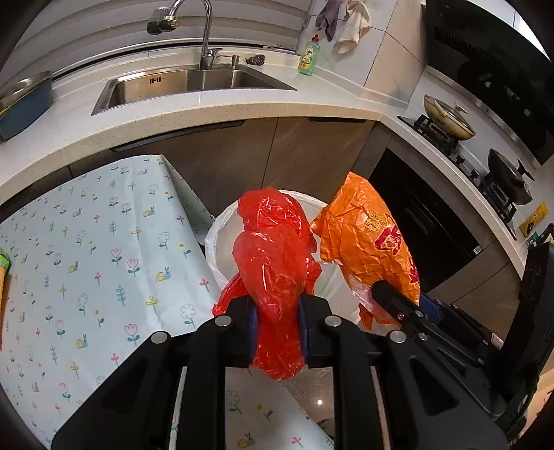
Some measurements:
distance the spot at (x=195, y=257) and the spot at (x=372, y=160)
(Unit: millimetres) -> 866 millimetres
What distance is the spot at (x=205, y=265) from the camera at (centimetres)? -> 23.1 centimetres
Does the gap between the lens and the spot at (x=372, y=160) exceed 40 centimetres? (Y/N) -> Y
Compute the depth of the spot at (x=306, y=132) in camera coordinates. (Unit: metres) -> 0.593 metres
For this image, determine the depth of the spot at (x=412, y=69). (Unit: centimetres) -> 77.1 centimetres
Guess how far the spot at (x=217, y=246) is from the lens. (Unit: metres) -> 0.273 metres
